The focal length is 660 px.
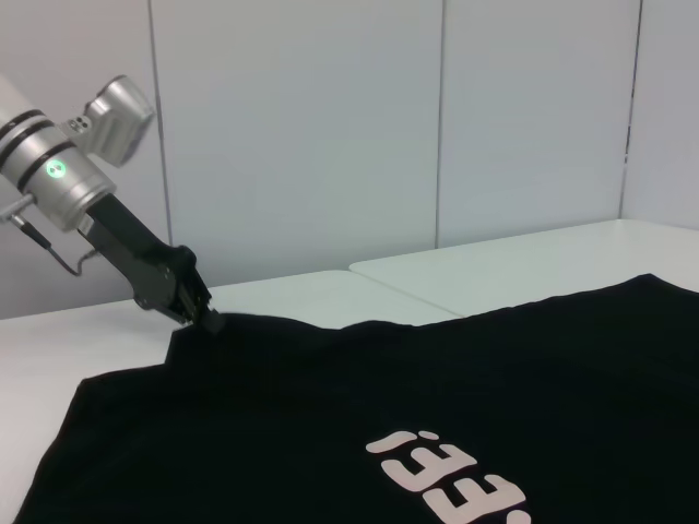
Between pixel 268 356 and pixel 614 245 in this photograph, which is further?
pixel 614 245

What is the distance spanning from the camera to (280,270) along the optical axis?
0.928m

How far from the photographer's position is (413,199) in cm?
100.7

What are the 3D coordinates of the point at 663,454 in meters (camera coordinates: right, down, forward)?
(0.194, 0.121, 0.423)

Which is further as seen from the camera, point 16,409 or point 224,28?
point 224,28

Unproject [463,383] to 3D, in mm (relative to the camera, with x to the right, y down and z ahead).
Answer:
(86, 96, 528)

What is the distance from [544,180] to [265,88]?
1.690 ft

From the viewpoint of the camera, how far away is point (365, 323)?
65.9 cm

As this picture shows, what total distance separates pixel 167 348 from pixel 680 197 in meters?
0.910

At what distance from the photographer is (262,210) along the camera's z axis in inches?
35.31

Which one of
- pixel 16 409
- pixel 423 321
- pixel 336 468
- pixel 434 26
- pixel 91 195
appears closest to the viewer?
pixel 336 468

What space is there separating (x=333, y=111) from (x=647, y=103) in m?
0.594

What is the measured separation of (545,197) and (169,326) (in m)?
0.710

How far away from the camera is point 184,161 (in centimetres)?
83.5

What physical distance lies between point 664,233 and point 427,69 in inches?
19.31

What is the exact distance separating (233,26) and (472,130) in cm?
39.9

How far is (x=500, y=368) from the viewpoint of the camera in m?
0.557

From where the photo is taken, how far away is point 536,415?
475mm

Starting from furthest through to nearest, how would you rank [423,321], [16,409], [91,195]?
[423,321] > [91,195] > [16,409]

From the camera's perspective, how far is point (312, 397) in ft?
1.635

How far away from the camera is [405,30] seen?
36.87 inches

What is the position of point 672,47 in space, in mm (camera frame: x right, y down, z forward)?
(524, -359, 1109)
